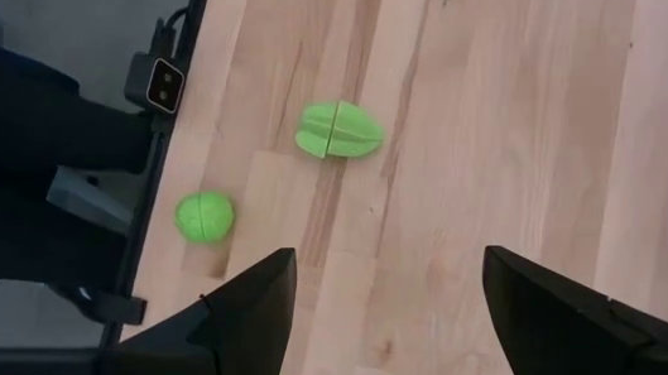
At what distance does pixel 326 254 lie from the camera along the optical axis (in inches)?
15.12

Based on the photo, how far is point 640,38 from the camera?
363mm

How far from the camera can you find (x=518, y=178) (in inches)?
14.35

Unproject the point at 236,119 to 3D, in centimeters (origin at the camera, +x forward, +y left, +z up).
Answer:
(41.6, 9.8, 6.8)

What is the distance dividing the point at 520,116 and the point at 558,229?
0.107 meters

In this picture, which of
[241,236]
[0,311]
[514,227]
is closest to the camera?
[514,227]

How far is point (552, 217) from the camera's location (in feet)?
1.166

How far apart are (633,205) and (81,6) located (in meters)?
1.719

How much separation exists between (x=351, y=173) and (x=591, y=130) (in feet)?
0.724

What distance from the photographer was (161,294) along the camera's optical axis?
15.92 inches

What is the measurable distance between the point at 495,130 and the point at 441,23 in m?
0.118

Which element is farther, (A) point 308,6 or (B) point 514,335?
(A) point 308,6

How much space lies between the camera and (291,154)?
0.402 meters

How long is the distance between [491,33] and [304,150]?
0.693 feet

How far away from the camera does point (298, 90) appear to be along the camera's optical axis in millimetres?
410

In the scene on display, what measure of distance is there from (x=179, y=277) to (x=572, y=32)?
1.449 ft

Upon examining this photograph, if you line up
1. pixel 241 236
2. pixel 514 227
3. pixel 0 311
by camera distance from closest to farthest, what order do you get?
pixel 514 227 < pixel 241 236 < pixel 0 311

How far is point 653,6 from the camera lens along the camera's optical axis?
365 mm

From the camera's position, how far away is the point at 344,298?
376mm

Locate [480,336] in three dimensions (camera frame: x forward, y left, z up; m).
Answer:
(0.352, -0.129, -0.131)

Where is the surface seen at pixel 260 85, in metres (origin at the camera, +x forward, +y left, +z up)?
(0.417, 0.074, 0.103)

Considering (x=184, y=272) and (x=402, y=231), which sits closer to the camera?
(x=402, y=231)

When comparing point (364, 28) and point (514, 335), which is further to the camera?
point (364, 28)
